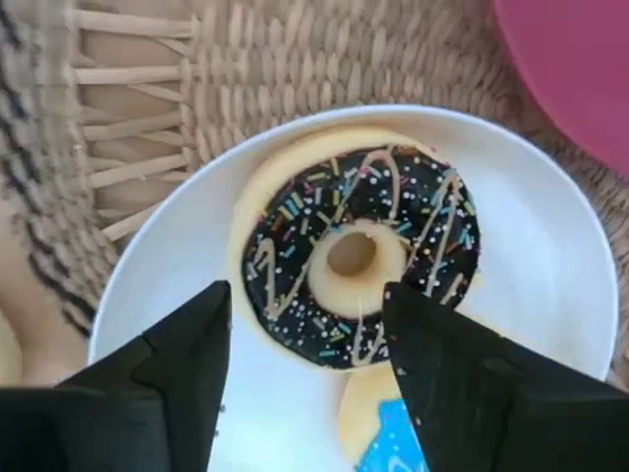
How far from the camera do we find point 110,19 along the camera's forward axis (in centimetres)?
12.7

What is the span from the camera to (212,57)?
0.135 m

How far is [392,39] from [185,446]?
0.446 feet

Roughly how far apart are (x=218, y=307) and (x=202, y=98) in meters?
0.082

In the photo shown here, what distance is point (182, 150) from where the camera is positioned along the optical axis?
14.2cm

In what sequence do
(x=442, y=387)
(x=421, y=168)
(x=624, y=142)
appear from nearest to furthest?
(x=442, y=387)
(x=421, y=168)
(x=624, y=142)

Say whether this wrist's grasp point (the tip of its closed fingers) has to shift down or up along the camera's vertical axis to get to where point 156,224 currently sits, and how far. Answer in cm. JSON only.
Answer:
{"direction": "up", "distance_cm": 2.2}

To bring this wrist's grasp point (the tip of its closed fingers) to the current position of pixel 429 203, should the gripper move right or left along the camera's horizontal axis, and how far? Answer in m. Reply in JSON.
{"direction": "right", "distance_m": 0.034}

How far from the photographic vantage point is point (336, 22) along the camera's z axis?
0.458ft

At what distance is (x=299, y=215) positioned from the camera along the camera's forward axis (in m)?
0.122

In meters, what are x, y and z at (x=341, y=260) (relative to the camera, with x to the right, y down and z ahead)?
(0.008, 0.008, 0.138)

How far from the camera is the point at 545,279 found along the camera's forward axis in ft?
0.538

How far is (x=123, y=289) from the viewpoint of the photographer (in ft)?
0.428

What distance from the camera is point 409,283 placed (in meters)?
0.137

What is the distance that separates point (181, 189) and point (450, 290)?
90 millimetres

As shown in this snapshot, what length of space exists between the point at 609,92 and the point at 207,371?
0.529ft

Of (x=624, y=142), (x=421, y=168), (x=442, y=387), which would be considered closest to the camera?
(x=442, y=387)

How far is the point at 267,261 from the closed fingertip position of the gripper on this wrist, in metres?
0.022

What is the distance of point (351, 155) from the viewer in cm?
12.4

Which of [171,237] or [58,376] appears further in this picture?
[58,376]

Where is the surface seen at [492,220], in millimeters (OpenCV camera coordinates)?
(64, -5, 160)

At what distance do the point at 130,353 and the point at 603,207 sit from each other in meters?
0.193

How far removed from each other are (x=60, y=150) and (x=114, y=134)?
1.8cm

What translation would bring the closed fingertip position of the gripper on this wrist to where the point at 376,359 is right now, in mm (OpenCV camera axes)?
(20, 23, 32)

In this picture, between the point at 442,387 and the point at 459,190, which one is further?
the point at 459,190

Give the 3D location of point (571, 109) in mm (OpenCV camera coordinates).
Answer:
(83, -41, 145)
